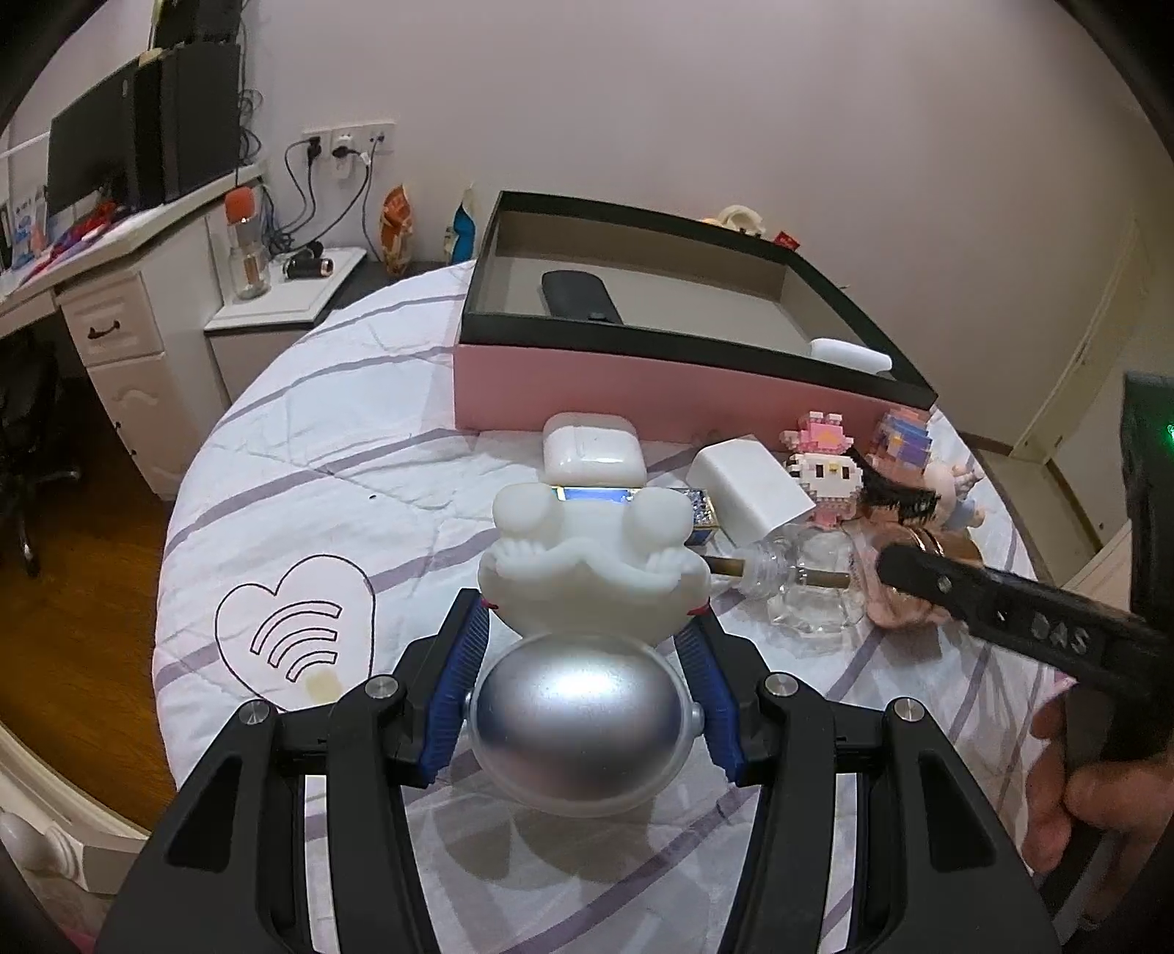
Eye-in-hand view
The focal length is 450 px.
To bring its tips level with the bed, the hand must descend 0.9 in.
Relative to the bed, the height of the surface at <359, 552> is 0.0 in.
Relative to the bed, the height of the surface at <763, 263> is 1.4 in.
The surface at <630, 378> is 1.3 in above the bed.
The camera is 5.6 in above the bed.
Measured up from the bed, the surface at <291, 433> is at 0.0 in.
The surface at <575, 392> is 0.9 in above the bed.
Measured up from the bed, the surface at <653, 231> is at 1.6 in.
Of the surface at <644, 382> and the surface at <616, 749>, the surface at <644, 382> is lower.
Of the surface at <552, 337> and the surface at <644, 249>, the surface at <552, 337> is higher.
